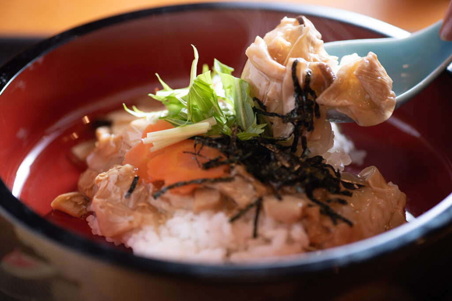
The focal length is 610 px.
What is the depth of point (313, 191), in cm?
18.7
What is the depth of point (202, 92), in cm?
20.5
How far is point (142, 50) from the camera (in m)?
0.261
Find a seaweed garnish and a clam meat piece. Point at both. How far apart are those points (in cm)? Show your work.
Seaweed garnish: at (278, 157), depth: about 18.8 cm
Clam meat piece: at (361, 92), depth: about 19.2 cm
Gap across the image: about 3.3 cm
Depth gap = 19.2 - 18.8 = 0.4 cm
Distance = sqrt(gap across the image^2 + depth gap^2) = sqrt(3.3^2 + 0.4^2) = 3.3 cm
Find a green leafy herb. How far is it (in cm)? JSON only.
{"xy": [210, 100], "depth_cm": 20.7}
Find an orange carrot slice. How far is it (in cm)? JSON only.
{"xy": [173, 162], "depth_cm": 19.3}
